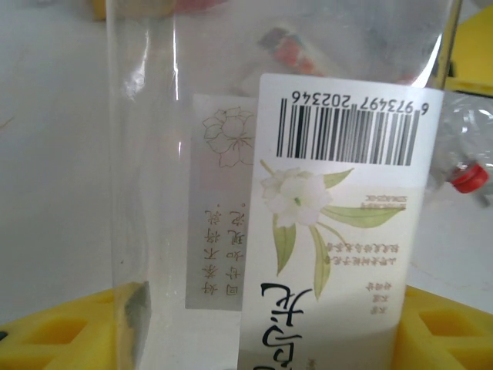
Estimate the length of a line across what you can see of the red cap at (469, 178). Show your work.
Physical size ≈ 2.0 cm
Opposite edges: (465, 170), (475, 189)
Size in the image = √((475 - 465)² + (189 - 170)²) = 21 px
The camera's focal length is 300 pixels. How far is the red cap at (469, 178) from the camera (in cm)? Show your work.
Distance from the camera = focal length × physical size / size in the image = 300 × 2.0 / 21 = 28.6 cm
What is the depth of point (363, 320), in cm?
6.4
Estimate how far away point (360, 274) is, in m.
0.062
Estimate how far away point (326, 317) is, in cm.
6.4
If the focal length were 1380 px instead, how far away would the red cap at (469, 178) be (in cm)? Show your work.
Distance from the camera = focal length × physical size / size in the image = 1380 × 2.0 / 21 = 131.4 cm
